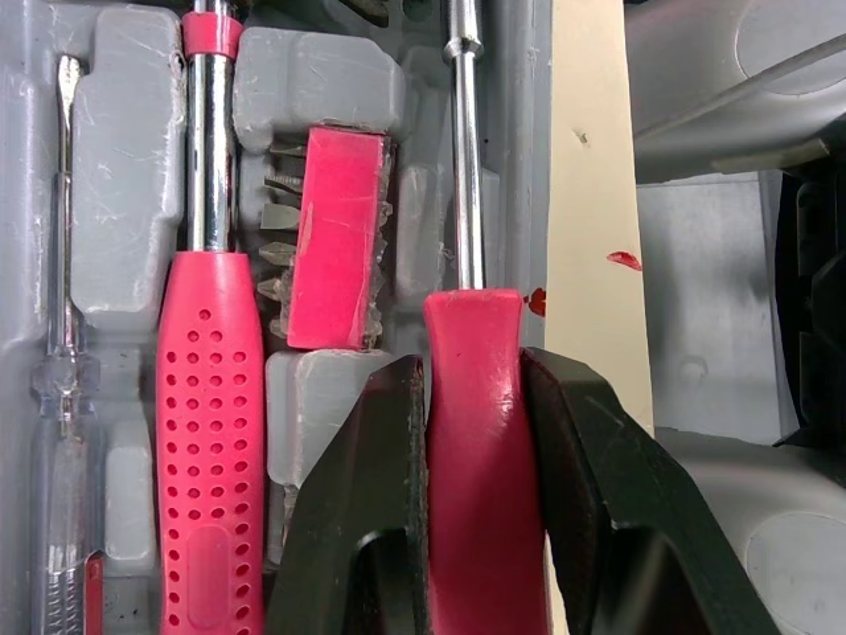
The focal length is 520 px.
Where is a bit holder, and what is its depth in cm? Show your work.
Position in the image: (329, 240)
Endpoints: (325, 346), (350, 129)
Size in the image = √((350 − 325)² + (346 − 129)²) = 218 px
Real size ≈ 4.5 cm
Depth = focal length × real size / size in the image = 520 × 4.5 / 218 = 10.7 cm
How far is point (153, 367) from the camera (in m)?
0.107
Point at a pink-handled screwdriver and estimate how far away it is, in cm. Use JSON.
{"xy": [212, 398], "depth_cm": 10.1}
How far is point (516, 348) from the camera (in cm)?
8.9
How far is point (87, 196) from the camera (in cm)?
10.0
